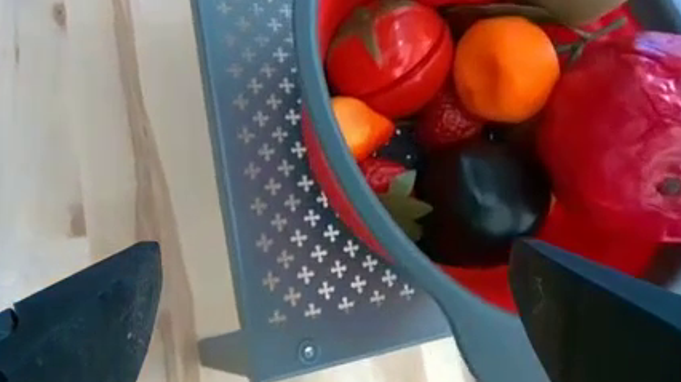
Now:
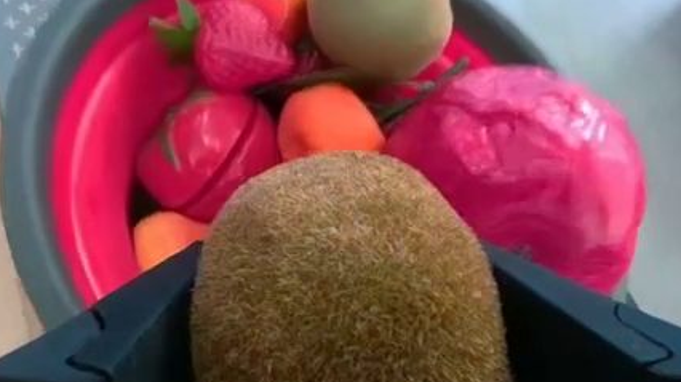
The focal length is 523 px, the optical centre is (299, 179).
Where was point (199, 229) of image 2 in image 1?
[380, 120]
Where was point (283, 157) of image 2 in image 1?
[459, 75]
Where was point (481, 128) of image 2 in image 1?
[670, 79]
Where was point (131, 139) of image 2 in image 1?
[334, 28]
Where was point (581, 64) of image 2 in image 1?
hidden
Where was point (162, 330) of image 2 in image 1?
on the gripper
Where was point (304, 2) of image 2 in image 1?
out of view
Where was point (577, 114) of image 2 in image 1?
out of view
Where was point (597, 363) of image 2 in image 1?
on the gripper
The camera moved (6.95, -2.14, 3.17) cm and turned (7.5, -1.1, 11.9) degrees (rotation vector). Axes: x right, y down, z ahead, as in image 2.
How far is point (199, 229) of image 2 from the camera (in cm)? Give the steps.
In image 1: (380, 120)
Lens distortion: small
Without the rotation = (380, 120) rotated by (-7.5, 1.1, -11.9) degrees = (383, 172)
Parallax in x = 383 − 199 = 184 px
Pixels from centre = 383 − 299 = 84 px
Depth = (focal length × move right − pixels from centre × move ahead) / parallax = (523 × 6.95 − 84 × 3.17) / 184 = (3634.85 − 266.28) / 184 = 3368.57 / 184 = 18.3 cm
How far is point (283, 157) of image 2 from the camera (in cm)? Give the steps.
In image 1: (459, 75)
Lens distortion: small
Without the rotation = (459, 75) rotated by (-7.5, 1.1, -11.9) degrees = (449, 113)
Parallax in x = 449 − 283 = 166 px
Pixels from centre = 449 − 299 = 150 px
Depth = (focal length × move right − pixels from centre × move ahead) / parallax = (523 × 6.95 − 150 × 3.17) / 166 = (3634.85 − 475.5) / 166 = 3159.35 / 166 = 19.0 cm
